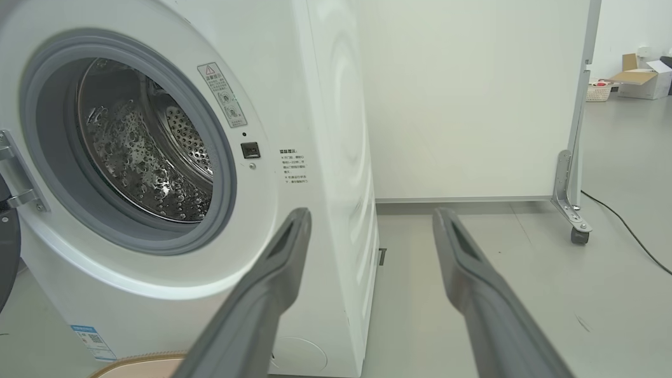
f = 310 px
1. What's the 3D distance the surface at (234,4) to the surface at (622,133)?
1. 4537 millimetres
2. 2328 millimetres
2.
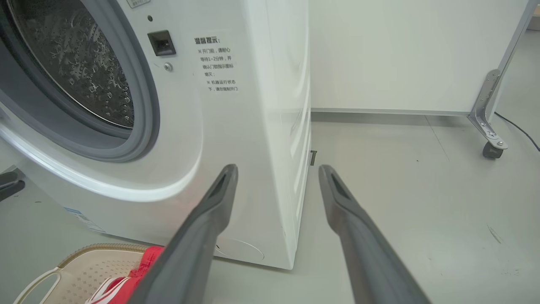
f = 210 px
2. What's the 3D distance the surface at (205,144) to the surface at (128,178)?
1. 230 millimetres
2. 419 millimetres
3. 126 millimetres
1.
